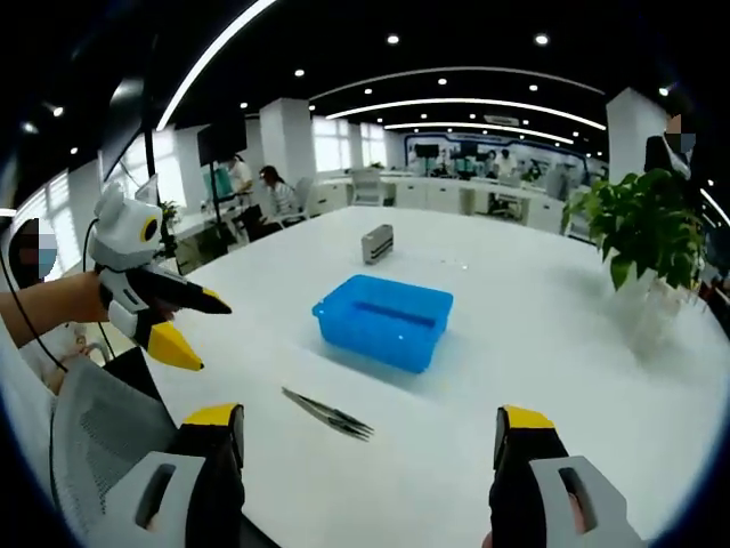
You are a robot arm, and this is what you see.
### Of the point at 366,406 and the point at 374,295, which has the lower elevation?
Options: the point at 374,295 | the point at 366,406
the point at 366,406

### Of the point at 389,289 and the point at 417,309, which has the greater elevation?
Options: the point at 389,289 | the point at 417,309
the point at 389,289

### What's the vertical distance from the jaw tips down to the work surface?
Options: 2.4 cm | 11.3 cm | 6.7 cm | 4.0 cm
11.3 cm

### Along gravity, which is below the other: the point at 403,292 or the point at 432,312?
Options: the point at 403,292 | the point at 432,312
the point at 432,312

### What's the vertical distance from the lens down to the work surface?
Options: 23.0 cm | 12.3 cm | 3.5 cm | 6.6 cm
23.0 cm

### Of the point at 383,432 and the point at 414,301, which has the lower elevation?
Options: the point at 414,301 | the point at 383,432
the point at 383,432

